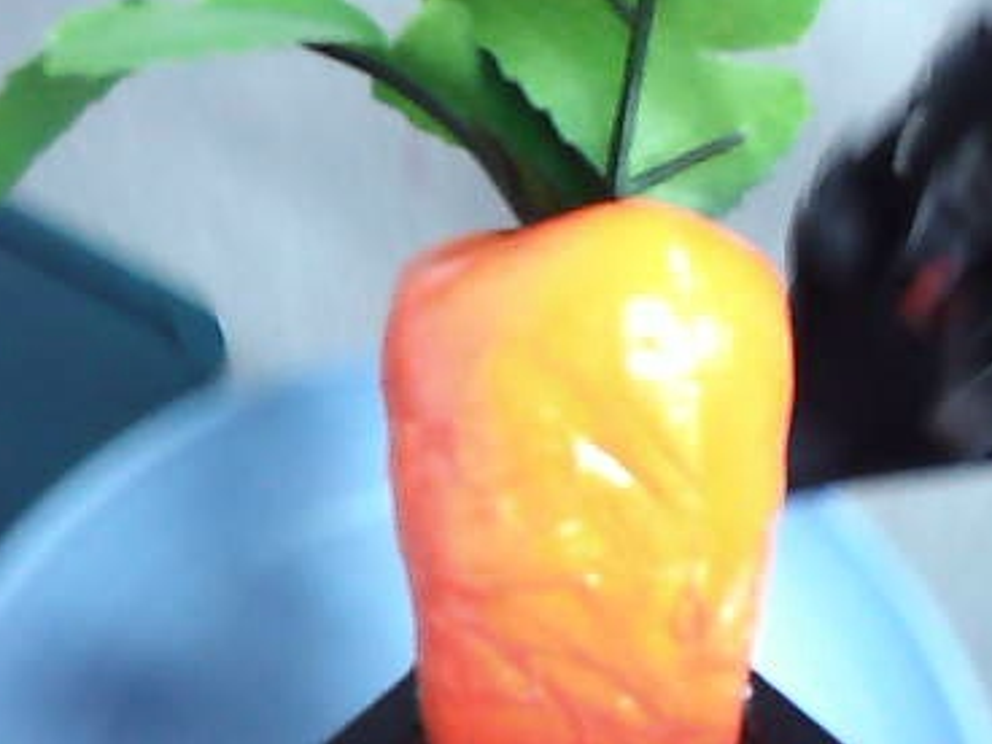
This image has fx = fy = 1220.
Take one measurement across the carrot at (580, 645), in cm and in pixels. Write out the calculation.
Real size ~ 2.9 cm
Opposite edges: (419, 645), (750, 645)
Size in the image = 750 - 419 = 331 px
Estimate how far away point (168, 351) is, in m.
0.380
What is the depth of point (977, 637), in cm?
37.1
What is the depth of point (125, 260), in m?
0.396
